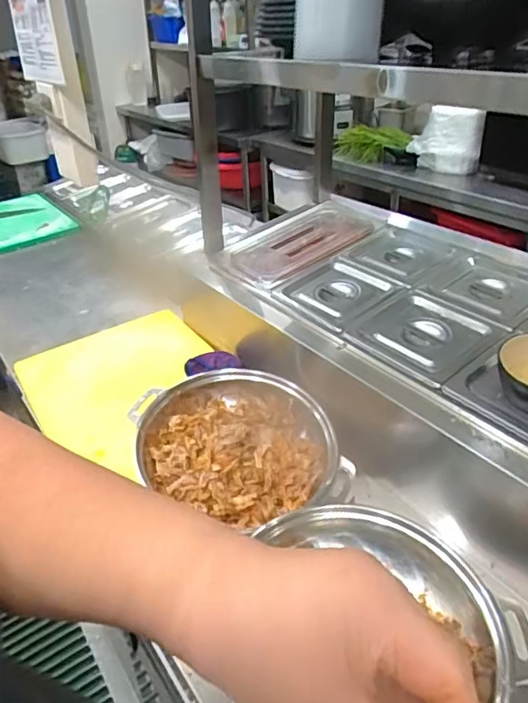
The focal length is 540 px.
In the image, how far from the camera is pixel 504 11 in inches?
26.35

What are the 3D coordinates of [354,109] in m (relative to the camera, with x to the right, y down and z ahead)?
(0.444, -1.191, 2.571)

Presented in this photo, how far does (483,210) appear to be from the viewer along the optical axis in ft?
7.327

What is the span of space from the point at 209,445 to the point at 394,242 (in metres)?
0.557

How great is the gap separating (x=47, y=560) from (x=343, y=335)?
61.6 cm

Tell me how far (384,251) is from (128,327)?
548 mm

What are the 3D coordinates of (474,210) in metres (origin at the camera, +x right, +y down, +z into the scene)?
(0.877, -0.596, 2.255)

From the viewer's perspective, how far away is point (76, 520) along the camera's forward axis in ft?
0.975

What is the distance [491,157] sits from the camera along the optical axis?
213.5 cm

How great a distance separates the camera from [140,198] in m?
1.840

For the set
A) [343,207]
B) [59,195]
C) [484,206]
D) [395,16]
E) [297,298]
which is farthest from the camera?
[484,206]

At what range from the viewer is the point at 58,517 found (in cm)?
29.7

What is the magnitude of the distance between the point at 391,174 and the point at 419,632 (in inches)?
91.76

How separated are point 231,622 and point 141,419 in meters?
0.590

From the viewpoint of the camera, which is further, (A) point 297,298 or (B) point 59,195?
(B) point 59,195

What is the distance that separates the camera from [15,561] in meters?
0.290

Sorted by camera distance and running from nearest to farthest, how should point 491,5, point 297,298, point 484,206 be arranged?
point 491,5 < point 297,298 < point 484,206

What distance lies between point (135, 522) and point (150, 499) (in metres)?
0.020

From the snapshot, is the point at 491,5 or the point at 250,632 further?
the point at 491,5

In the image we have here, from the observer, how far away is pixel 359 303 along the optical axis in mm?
912

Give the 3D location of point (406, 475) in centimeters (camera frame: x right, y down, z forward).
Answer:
(21.8, 18.8, 86.5)

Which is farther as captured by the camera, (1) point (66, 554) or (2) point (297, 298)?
(2) point (297, 298)

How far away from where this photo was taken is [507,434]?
0.669 metres
